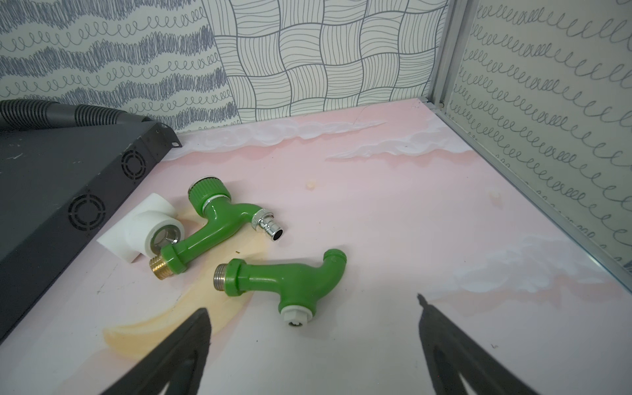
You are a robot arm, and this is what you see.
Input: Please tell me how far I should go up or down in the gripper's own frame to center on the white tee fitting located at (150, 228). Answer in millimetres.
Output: You'd move 26 mm down.
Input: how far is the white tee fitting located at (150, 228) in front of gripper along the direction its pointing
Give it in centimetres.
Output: 10 cm forward.
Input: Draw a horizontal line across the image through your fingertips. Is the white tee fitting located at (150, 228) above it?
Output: Yes.
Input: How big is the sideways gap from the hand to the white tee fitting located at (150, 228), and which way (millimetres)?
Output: Should be 148 mm left.
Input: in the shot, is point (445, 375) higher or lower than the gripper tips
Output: In the shot, point (445, 375) appears lower than the gripper tips.
